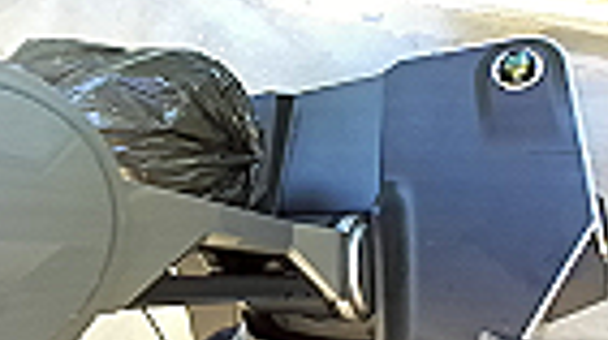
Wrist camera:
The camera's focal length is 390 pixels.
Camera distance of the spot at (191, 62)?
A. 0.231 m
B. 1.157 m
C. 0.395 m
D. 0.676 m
C
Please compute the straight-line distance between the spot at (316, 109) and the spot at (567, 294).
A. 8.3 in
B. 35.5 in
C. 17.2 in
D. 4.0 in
C
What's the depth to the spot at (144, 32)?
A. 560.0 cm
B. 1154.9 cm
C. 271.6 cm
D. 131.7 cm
D
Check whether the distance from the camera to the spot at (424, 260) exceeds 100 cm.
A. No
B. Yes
A
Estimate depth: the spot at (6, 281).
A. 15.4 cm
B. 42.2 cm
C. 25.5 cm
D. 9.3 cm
A
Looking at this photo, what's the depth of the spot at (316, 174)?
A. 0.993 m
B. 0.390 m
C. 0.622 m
C
